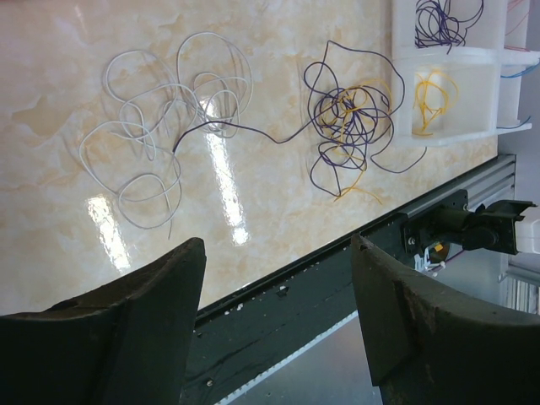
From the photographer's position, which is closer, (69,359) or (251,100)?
(69,359)

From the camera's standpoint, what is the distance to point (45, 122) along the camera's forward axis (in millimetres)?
281

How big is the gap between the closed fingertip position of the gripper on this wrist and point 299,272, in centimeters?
32.7

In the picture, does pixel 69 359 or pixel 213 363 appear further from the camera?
pixel 213 363

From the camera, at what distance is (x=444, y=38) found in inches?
20.57

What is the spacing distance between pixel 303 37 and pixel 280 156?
0.484 ft

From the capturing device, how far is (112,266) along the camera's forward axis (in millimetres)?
331

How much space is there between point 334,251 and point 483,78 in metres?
0.362

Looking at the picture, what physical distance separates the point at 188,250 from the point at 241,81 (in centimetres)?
28.9

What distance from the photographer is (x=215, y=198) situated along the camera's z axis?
37.8cm

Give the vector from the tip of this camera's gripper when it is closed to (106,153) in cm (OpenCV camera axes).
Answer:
(-16.0, -6.6, 16.1)

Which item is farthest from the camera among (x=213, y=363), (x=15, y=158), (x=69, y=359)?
(x=213, y=363)

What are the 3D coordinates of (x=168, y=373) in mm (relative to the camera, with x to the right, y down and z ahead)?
(-33, 52, 100)

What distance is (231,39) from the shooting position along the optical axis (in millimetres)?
355

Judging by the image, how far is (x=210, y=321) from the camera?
400 mm

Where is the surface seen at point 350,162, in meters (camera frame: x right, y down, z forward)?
(0.111, -0.059, 0.481)

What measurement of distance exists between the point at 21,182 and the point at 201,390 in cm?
30.6

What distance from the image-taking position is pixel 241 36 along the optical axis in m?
0.360

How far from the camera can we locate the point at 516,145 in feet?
2.436

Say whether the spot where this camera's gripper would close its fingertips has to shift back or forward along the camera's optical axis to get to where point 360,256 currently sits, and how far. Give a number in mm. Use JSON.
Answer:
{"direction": "back", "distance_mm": 21}

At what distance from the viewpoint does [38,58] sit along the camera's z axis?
27.0cm

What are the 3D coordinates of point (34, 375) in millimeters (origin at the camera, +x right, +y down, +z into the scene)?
(-38, 27, 51)

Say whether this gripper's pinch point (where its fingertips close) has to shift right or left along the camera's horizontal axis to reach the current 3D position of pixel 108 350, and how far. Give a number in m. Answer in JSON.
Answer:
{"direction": "left", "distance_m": 0.035}

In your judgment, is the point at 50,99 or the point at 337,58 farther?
the point at 337,58

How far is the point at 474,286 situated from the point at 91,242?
2.606 feet

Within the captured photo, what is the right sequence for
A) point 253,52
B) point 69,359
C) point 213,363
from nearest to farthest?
point 69,359 < point 253,52 < point 213,363

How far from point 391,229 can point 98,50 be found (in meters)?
0.476
